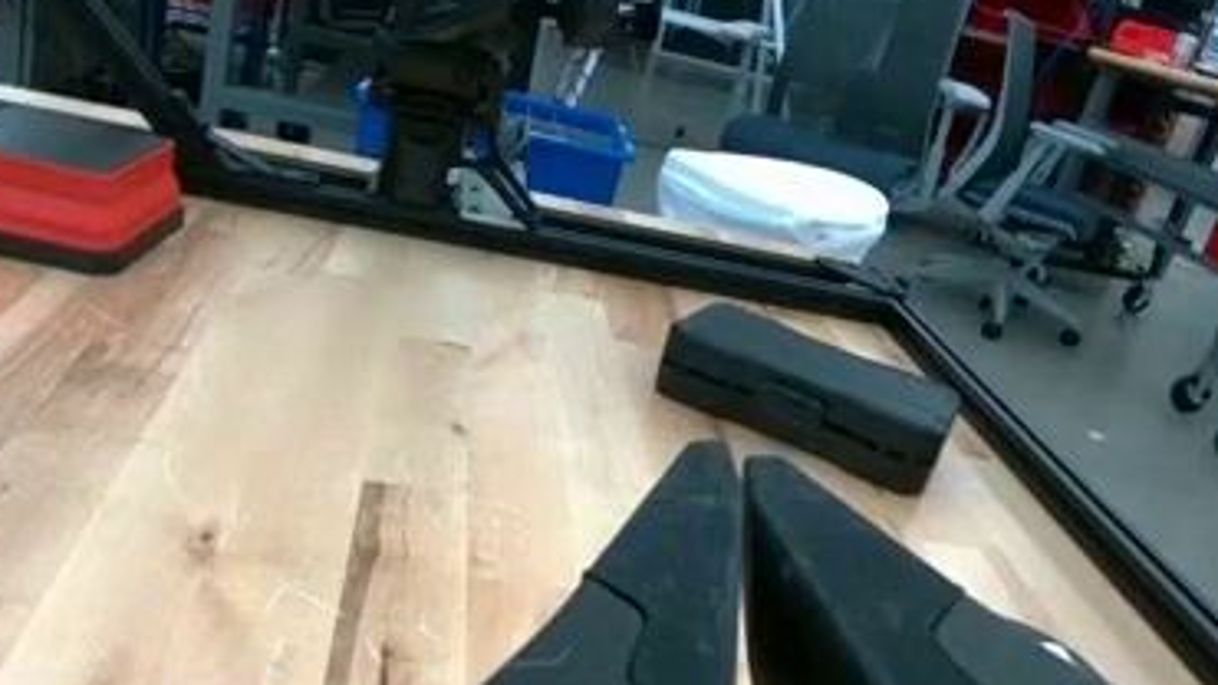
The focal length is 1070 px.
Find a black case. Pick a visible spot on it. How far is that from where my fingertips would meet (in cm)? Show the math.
Where the fingertips would meet: at (744, 494), depth ≈ 10.9 cm
Black case: at (778, 383), depth ≈ 57.2 cm
Forward = object depth - fingertip depth = 57.2 - 10.9 = 46.3 cm
Right of the fingertips ≈ 6.3 cm
Down from the fingertips ≈ 2.0 cm
Total distance = sqrt(forward^2 + right^2 + down^2) = sqrt(46.3^2 + 6.3^2 + 2.0^2) = 46.8 cm
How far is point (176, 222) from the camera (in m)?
0.644
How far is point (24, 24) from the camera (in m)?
2.329
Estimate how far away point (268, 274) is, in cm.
61.5
